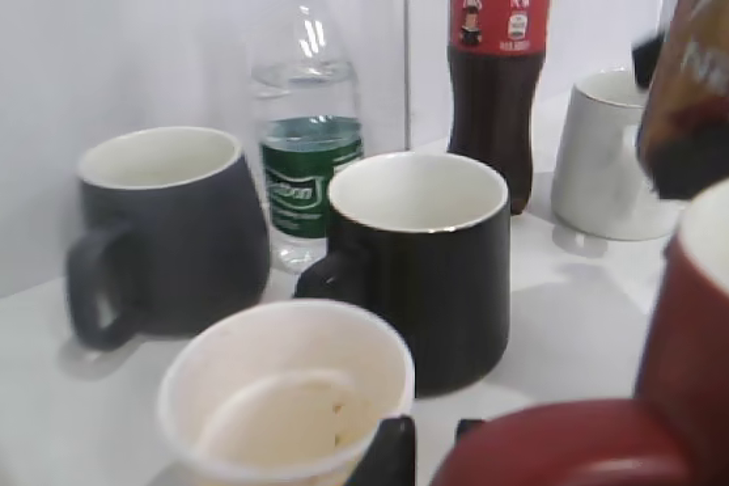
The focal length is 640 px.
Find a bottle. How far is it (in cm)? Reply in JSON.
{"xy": [499, 36], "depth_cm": 36.1}
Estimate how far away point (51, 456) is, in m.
0.269
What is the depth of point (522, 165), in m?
0.422
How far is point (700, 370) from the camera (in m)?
0.071
